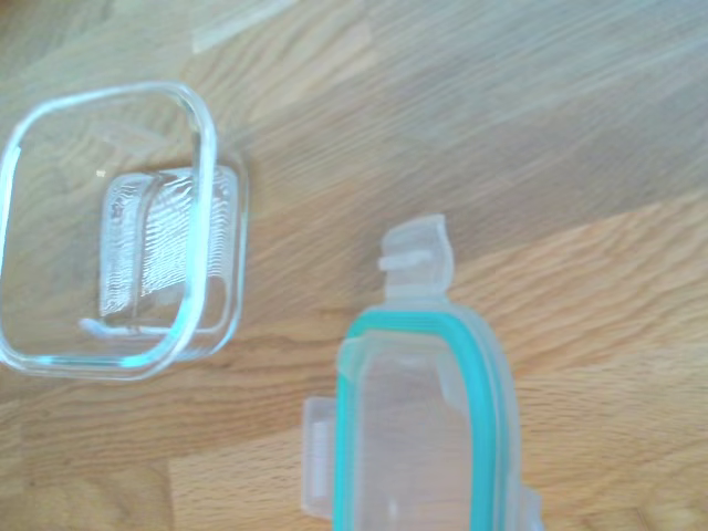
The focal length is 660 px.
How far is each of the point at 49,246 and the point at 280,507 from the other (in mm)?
206

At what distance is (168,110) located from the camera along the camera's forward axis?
35.8cm

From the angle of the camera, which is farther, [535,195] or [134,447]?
[134,447]

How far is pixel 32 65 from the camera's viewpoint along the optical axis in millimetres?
414

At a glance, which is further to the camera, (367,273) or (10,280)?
(10,280)

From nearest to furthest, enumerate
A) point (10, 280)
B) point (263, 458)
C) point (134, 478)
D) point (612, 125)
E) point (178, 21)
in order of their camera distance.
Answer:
point (612, 125) < point (263, 458) < point (134, 478) < point (178, 21) < point (10, 280)

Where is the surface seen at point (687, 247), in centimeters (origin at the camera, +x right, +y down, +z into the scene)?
(11.6, -0.8, 23.9)

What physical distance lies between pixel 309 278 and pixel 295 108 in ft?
0.275

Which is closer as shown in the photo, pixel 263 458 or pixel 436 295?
pixel 436 295

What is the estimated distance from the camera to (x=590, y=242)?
0.831ft

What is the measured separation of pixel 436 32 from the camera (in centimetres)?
29.4

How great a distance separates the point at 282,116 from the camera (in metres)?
0.324

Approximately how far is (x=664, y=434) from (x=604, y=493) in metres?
0.030

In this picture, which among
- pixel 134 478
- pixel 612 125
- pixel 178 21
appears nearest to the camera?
pixel 612 125

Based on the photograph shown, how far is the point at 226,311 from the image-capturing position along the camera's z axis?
31.0cm

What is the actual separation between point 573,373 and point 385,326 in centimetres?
7.7

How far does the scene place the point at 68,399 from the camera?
357mm

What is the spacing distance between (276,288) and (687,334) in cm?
17.4

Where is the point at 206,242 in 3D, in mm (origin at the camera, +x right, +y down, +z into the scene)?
(-64, -11, 272)

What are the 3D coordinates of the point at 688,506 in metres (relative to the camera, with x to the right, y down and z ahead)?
(0.110, 0.080, 0.227)

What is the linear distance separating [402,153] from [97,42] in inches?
8.42

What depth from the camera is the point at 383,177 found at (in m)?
0.295

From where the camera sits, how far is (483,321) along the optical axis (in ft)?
0.872
